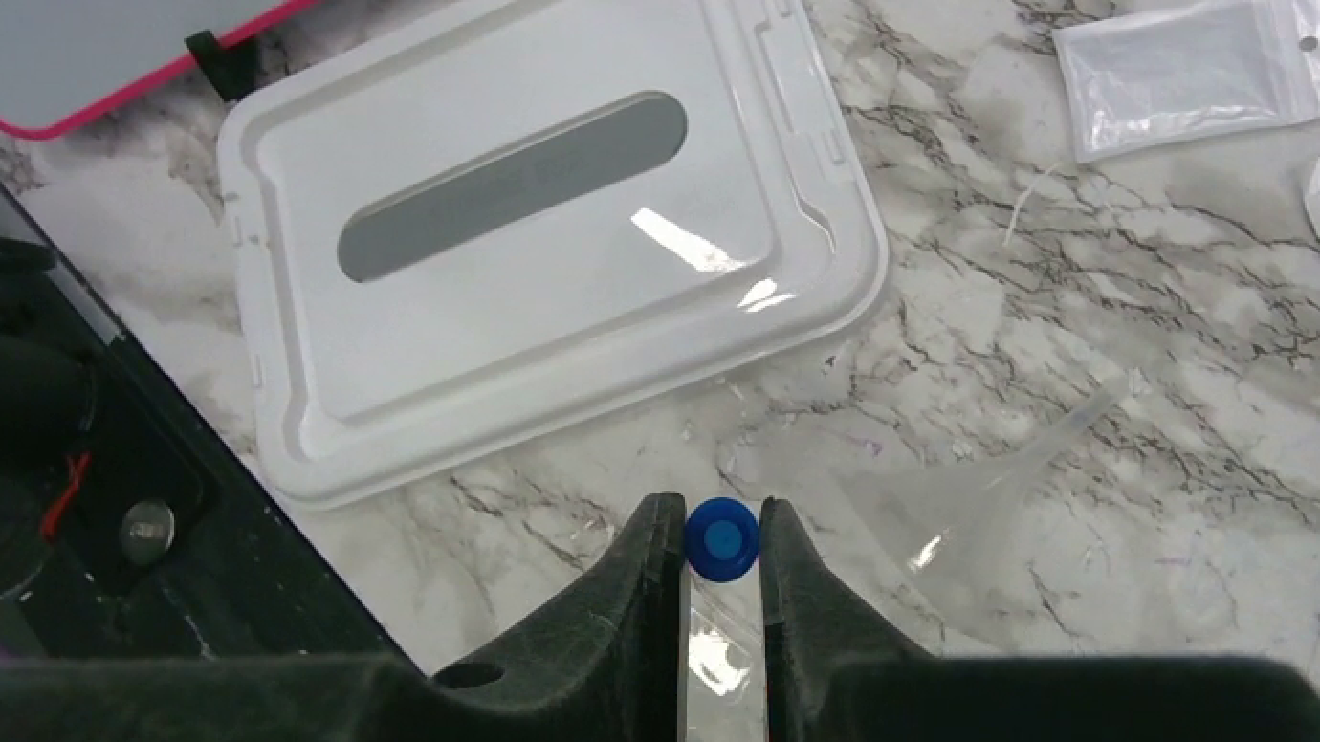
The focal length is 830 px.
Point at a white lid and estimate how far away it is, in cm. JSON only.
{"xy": [471, 308], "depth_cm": 35.6}
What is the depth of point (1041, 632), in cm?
29.7
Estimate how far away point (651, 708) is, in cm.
8.8
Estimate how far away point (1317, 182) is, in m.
0.297
